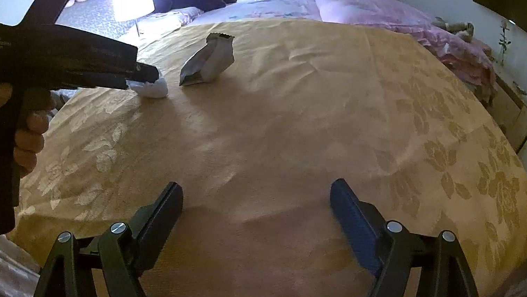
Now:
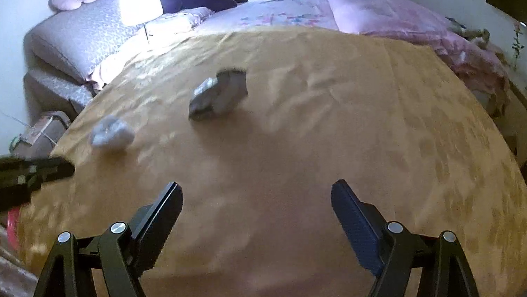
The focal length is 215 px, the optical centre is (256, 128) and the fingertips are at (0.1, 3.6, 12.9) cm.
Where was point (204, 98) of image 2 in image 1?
[194, 64]
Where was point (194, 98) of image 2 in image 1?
[184, 65]
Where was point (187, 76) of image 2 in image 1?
[178, 56]
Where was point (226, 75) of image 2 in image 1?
[214, 39]
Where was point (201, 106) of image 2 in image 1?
[191, 72]
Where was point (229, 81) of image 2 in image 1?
[217, 45]
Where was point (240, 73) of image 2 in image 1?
[226, 37]
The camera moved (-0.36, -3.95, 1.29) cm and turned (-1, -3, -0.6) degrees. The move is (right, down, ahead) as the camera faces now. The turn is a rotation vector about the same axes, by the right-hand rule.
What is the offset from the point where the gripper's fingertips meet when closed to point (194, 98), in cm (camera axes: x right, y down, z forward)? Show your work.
Match in image 1: (184, 65)
Lens distortion: too large to triangulate
Estimated depth ≈ 19.0 cm
Right of the camera ≈ -5.7 cm
Down from the camera ≈ -2.7 cm
From the fingertips = (right, down, depth) − fingertips = (-5.7, -2.7, 19.0) − (0.1, 3.6, 12.9) = (-5.8, -6.3, 6.1) cm
Between the fingers? no
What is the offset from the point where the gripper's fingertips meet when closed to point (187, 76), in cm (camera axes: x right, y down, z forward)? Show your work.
Match in image 1: (178, 56)
Lens distortion: too large to triangulate
Estimated depth ≈ 26.9 cm
Right of the camera ≈ -9.1 cm
Down from the camera ≈ -6.8 cm
From the fingertips = (right, down, depth) − fingertips = (-9.1, -6.8, 26.9) − (0.1, 3.6, 12.9) = (-9.2, -10.4, 14.0) cm
Between the fingers? no
